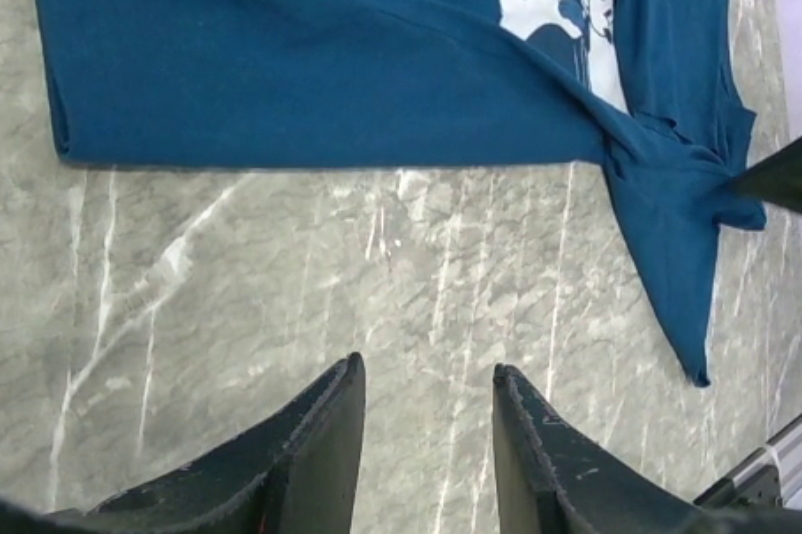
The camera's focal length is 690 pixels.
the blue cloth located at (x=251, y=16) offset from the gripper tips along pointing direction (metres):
0.207
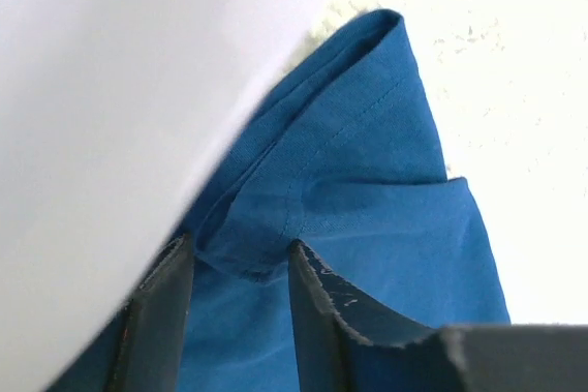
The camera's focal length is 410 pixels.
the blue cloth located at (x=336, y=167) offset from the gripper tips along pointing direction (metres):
0.040
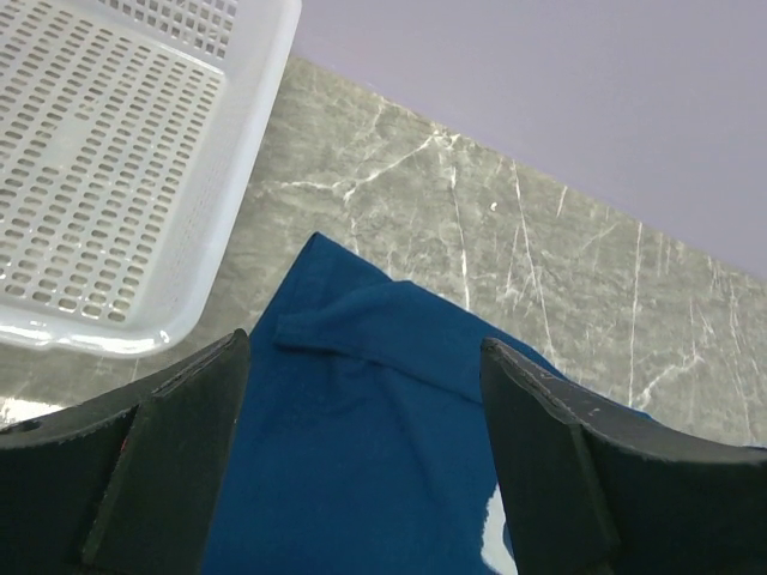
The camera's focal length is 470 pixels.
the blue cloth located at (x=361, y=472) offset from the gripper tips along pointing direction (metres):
0.044
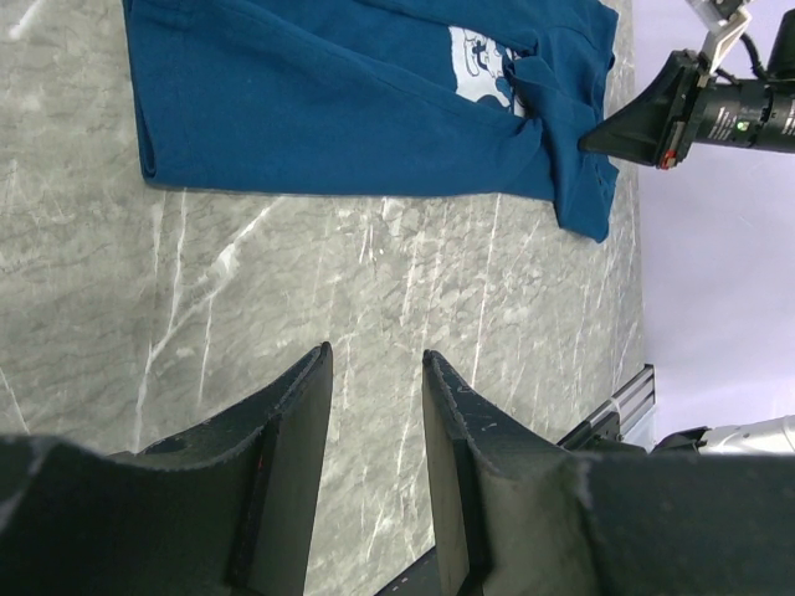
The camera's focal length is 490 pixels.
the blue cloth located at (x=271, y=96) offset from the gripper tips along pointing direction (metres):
0.188
